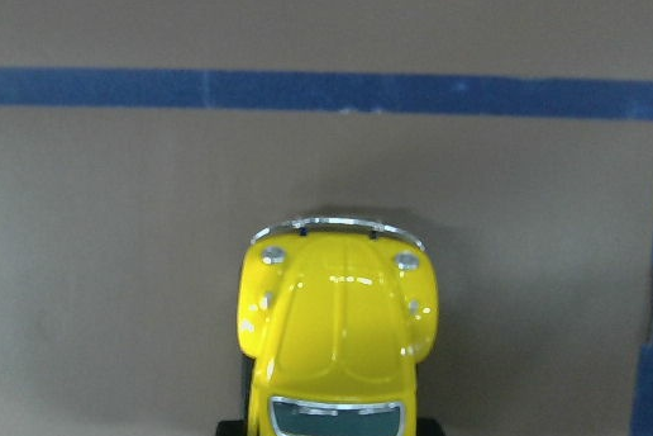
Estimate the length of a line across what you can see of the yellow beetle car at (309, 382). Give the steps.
Physical span: about 3.7 cm
Opposite edges: (248, 382), (416, 382)
Span in pixels = 416 - 248 = 168 px
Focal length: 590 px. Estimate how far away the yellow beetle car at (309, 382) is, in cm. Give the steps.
Depth = focal length * physical span / span in pixels = 590 * 3.7 / 168 = 13.0 cm
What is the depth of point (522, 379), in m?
0.164
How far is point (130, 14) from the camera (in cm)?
15.1
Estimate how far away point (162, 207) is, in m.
0.159
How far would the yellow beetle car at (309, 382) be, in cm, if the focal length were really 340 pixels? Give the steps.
Depth = focal length * physical span / span in pixels = 340 * 3.7 / 168 = 7.5 cm
